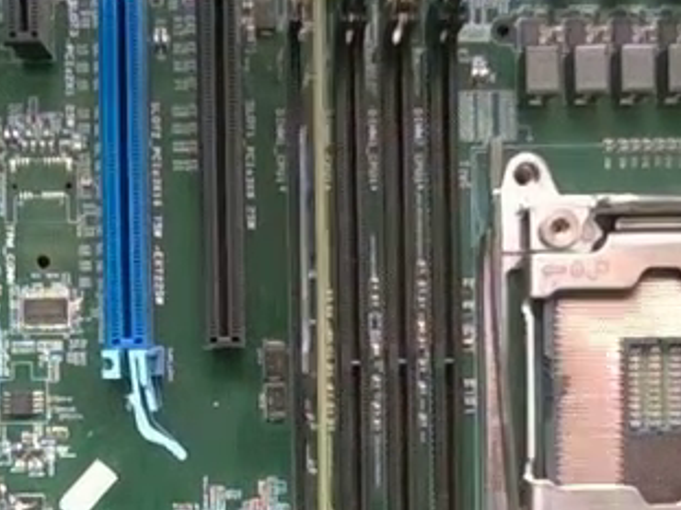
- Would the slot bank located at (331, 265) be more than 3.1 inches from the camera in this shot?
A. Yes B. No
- A. Yes
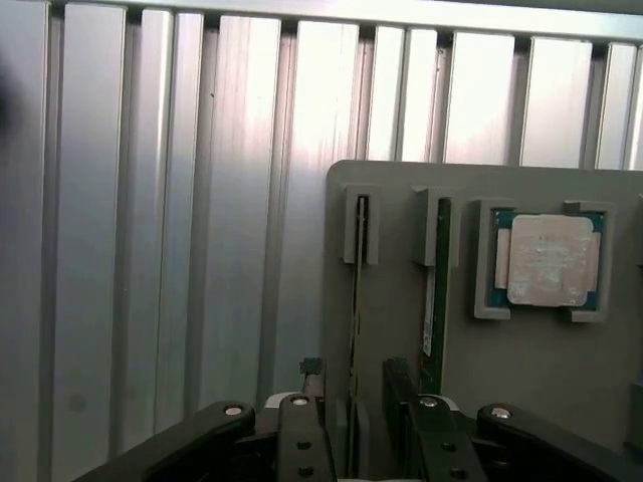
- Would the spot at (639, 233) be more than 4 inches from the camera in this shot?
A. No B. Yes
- B. Yes
